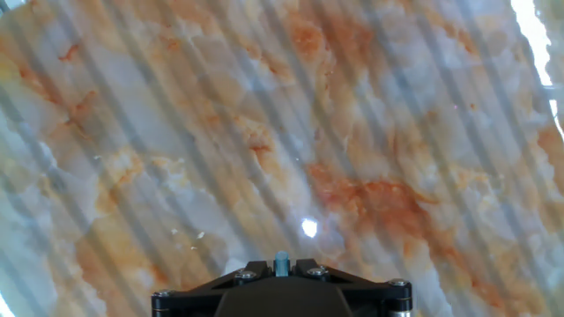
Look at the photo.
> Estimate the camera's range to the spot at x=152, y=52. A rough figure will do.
35 centimetres
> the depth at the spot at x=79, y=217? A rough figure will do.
37 centimetres
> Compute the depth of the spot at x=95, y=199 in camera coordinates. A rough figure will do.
36 centimetres
